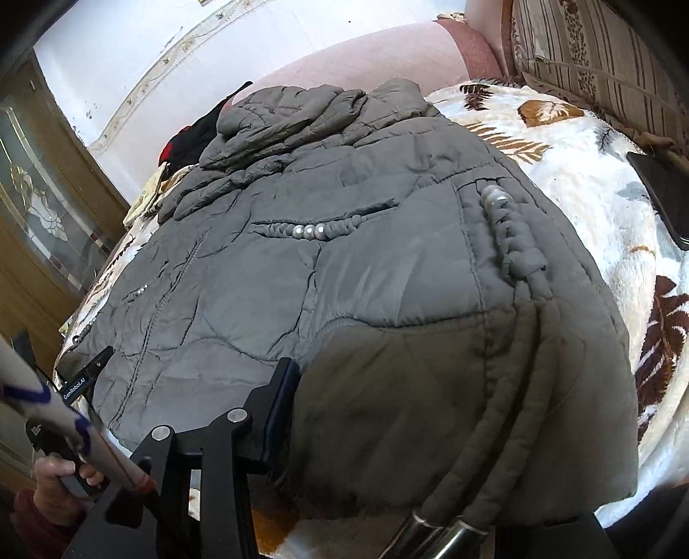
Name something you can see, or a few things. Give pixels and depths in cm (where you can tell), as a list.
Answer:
- dark phone (663,193)
- jacket (344,257): 13.4 cm
- striped headboard (603,56)

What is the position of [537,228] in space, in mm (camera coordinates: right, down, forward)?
(81, -29, 85)

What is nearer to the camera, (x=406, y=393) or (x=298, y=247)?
(x=406, y=393)

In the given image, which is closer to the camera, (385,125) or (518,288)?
(518,288)

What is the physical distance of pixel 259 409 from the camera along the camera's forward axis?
0.248 ft

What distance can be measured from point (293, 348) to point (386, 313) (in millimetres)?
44

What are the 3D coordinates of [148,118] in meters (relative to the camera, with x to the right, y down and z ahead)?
(-0.873, -0.814, 0.752)

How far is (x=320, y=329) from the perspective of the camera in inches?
4.44

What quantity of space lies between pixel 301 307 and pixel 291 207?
111 mm

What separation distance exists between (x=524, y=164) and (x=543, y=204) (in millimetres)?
125

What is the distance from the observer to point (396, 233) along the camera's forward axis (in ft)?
0.406

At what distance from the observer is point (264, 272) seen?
0.155 m

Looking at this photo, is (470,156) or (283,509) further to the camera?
(470,156)

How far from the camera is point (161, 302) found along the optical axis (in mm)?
191

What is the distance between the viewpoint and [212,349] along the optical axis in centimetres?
12.7

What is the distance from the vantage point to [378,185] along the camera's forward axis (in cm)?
16.5

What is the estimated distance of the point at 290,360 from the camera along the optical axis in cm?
9.7

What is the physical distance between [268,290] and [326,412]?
0.265 ft
